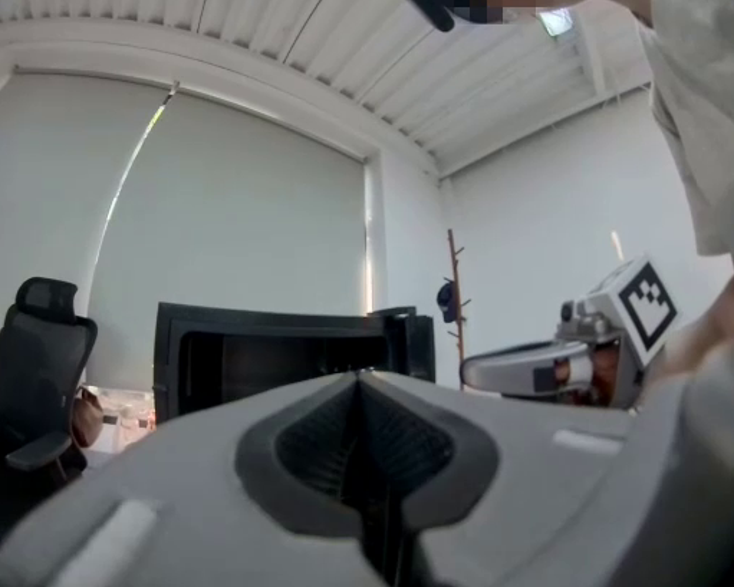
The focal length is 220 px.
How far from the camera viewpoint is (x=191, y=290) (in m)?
0.933

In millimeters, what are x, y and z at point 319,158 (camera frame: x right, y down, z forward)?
(-378, -1109, 1544)

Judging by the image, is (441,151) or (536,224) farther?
(441,151)

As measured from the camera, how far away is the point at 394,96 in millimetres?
1444

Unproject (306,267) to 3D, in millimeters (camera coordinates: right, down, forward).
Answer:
(-399, -168, 1388)

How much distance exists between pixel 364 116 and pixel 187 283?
1867 millimetres

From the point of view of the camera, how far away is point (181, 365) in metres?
0.229

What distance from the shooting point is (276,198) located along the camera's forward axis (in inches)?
50.58

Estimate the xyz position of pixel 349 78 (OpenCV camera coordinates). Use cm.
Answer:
(-10.0, -172.7, 125.0)

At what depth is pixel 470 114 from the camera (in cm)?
159.3

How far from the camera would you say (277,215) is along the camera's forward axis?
1283 mm

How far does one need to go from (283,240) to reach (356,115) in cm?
128.7

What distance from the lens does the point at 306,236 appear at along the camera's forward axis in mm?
1411

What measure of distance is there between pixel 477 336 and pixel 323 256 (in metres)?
1.629

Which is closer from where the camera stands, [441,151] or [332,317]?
[332,317]

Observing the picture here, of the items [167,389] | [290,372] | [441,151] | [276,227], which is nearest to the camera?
[167,389]

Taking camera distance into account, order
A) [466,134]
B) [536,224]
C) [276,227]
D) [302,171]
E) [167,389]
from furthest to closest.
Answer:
1. [466,134]
2. [536,224]
3. [302,171]
4. [276,227]
5. [167,389]

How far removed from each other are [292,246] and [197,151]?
0.892m

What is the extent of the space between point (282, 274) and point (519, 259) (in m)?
1.996

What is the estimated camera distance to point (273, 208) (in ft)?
4.162

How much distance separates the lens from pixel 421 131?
1851 millimetres

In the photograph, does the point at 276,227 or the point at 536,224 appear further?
the point at 536,224

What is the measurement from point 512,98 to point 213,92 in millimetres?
2542
